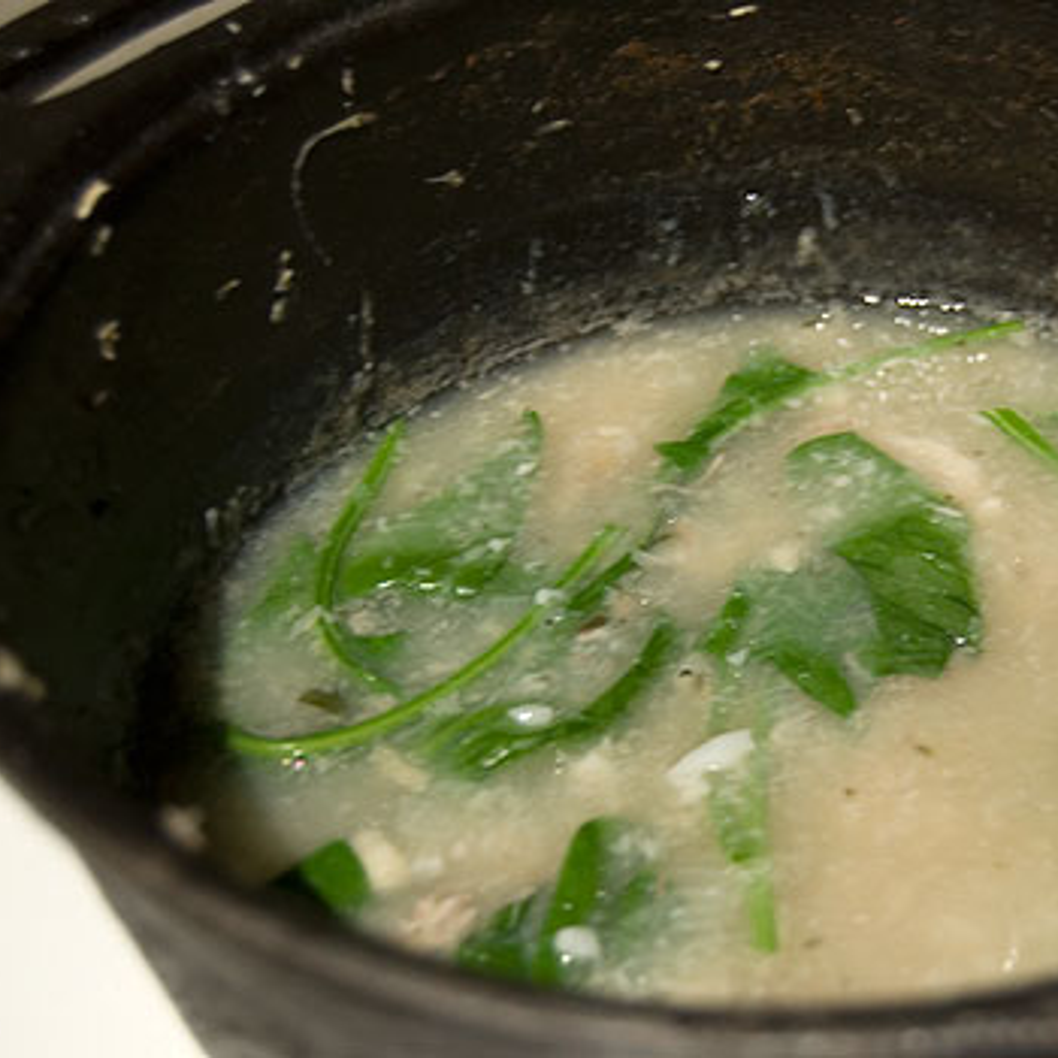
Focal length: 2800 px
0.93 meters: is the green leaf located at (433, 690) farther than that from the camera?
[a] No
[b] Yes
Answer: [a]
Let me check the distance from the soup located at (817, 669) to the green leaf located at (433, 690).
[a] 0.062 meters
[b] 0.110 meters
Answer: [a]
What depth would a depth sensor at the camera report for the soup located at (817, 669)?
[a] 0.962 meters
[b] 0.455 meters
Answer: [b]
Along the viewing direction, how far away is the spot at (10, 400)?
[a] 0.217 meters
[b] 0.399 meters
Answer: [b]
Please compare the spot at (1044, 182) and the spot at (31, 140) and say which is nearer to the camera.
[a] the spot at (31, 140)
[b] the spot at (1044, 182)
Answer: [a]
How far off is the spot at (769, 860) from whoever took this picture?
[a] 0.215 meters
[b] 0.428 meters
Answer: [b]
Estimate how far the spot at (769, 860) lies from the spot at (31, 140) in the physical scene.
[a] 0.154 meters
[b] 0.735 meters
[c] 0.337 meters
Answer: [a]
